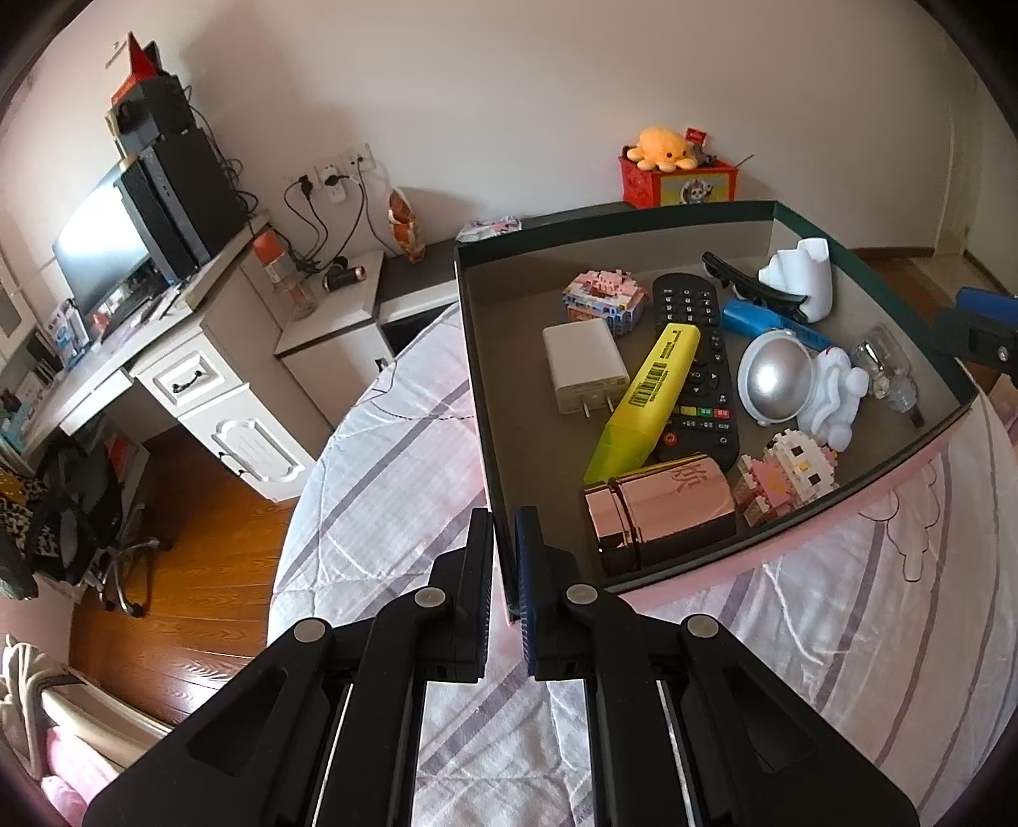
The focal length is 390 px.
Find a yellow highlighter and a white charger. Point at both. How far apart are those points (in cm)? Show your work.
Yellow highlighter: at (643, 407), depth ≈ 17.1 cm
White charger: at (579, 366), depth ≈ 19.8 cm
Offset in the image plane ≈ 3.3 cm
Depth offset = 19.8 - 17.1 = 2.7 cm
Total distance = √(offset in the image plane² + depth offset²) = √(3.3² + 2.7²) = 4.3 cm
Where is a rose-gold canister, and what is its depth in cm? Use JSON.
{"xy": [662, 515], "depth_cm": 11.9}
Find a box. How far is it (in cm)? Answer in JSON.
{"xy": [484, 413], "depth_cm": 15.2}
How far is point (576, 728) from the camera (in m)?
0.114
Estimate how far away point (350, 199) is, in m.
0.968
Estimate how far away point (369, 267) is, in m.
1.034
